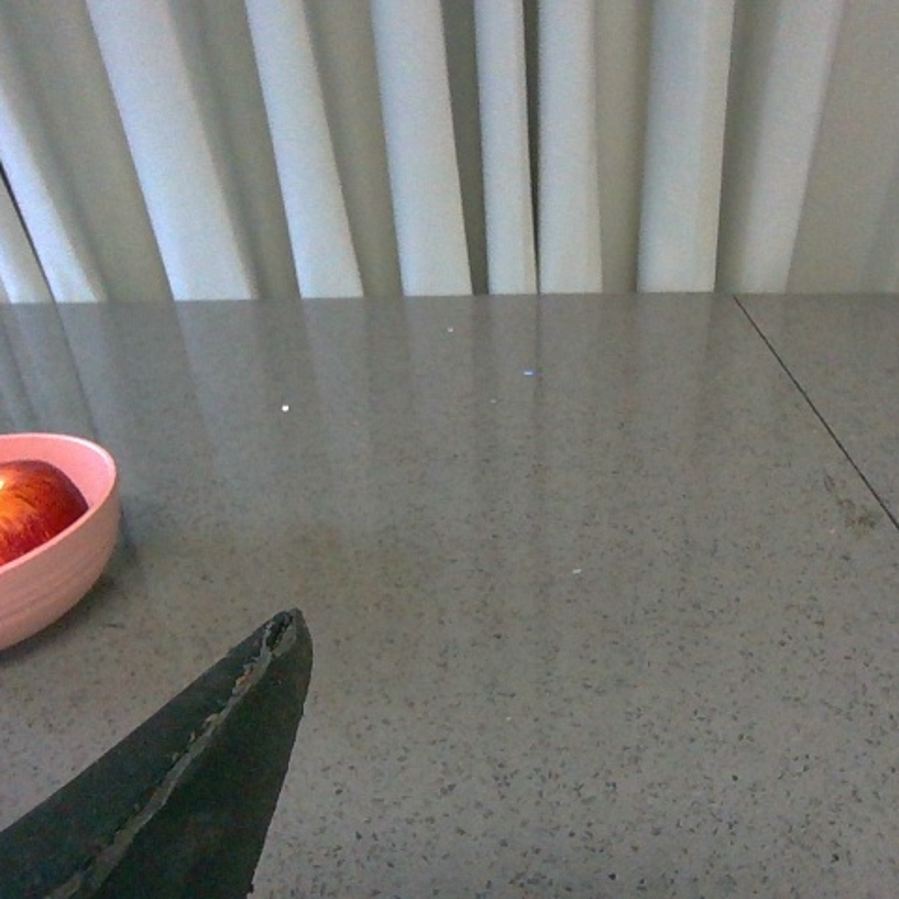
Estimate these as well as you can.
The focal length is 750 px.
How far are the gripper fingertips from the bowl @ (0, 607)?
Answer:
10.8 in.
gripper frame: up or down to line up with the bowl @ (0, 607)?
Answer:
Down.
